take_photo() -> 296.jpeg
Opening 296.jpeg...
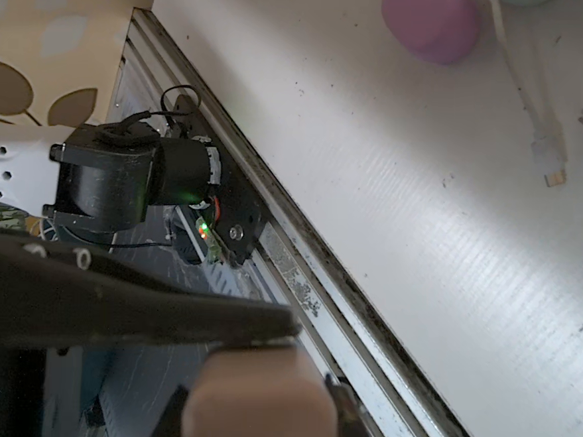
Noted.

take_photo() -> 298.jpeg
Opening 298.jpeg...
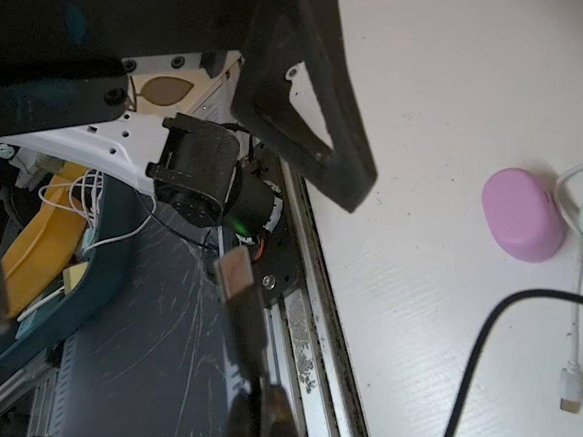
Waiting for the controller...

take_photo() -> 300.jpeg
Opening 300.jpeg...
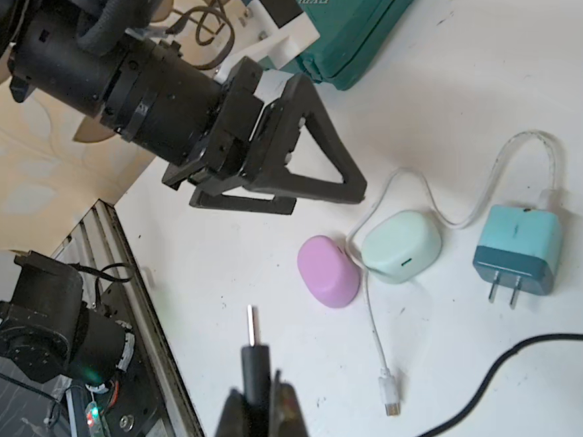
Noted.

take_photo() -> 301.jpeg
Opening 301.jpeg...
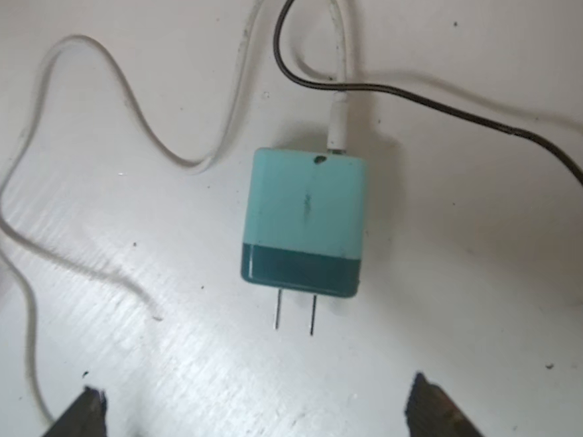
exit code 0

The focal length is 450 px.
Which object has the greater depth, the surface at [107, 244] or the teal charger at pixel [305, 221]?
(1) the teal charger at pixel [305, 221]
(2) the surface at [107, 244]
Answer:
2
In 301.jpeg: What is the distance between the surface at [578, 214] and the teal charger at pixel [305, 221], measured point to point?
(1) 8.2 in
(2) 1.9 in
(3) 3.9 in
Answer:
3
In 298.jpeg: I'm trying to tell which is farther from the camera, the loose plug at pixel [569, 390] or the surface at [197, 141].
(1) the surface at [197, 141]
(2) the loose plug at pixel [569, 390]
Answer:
1
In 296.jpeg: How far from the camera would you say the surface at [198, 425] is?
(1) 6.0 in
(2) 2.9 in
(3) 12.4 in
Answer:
2
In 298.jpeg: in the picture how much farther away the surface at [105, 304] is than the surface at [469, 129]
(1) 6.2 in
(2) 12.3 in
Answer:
2
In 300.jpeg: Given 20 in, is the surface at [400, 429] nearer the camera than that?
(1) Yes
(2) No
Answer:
1
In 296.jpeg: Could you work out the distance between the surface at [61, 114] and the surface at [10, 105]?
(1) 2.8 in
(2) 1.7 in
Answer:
1
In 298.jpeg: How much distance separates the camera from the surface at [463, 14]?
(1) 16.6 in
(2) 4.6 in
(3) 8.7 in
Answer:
1
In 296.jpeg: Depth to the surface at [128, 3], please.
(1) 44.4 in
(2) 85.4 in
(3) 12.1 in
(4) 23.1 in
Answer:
4
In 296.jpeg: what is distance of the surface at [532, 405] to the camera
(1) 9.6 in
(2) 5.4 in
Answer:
1
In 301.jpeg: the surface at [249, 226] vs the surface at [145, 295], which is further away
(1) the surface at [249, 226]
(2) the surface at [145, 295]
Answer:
2
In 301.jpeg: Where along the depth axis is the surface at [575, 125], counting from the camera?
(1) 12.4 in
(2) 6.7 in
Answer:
2
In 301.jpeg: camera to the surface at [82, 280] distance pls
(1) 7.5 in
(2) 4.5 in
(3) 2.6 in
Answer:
1
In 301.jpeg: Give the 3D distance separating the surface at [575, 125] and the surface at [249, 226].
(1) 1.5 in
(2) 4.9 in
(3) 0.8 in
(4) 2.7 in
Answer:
2
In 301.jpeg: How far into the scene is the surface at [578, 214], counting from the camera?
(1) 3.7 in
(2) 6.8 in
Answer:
2
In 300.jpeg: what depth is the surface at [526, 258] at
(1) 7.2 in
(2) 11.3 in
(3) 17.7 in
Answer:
2
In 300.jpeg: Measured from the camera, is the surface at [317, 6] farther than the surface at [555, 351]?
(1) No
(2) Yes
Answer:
2
